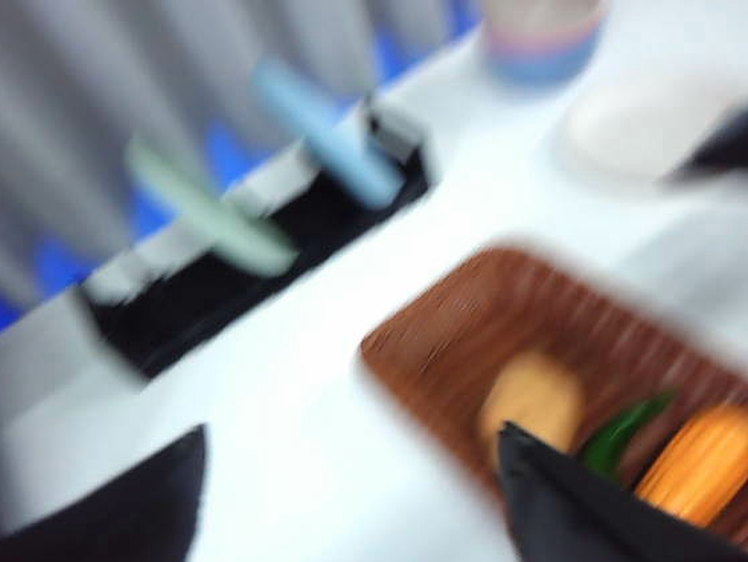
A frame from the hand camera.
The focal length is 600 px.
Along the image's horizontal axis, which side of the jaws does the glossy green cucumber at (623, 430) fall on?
right
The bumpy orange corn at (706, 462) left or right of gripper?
right
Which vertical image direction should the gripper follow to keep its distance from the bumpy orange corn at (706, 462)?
up
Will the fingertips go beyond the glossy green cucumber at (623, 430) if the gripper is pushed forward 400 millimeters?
yes
